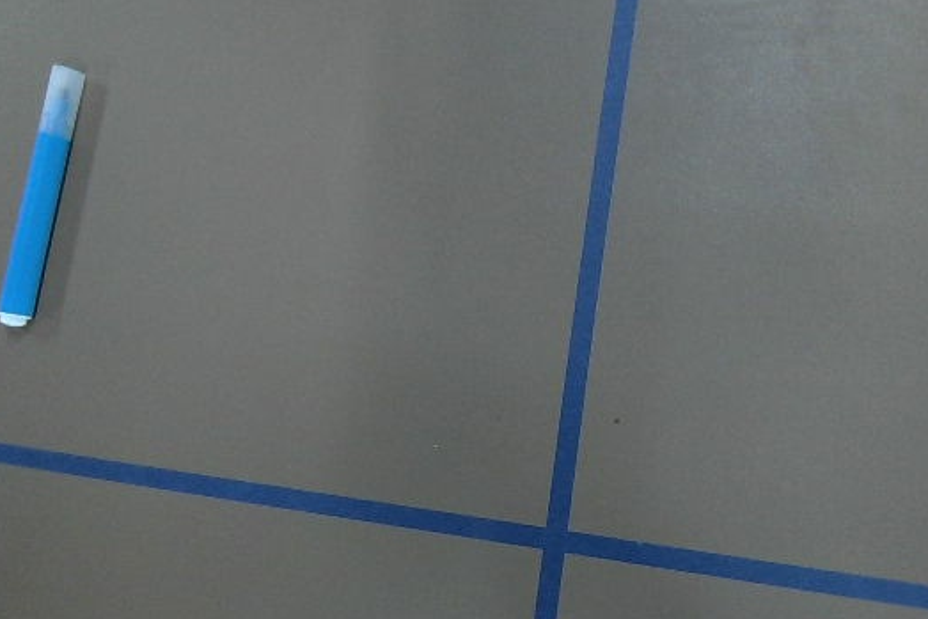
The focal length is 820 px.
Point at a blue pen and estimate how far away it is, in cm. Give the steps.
Position in the image: (66, 82)
Edge pixels: (13, 325), (69, 70)
Size in pixels = sqrt((69 - 13)^2 + (325 - 70)^2) = 261 px
Real size: about 13.2 cm
Depth = focal length * real size / size in pixels = 820 * 13.2 / 261 = 41.5 cm
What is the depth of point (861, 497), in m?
0.356
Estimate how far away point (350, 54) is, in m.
0.405
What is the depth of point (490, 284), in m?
0.386
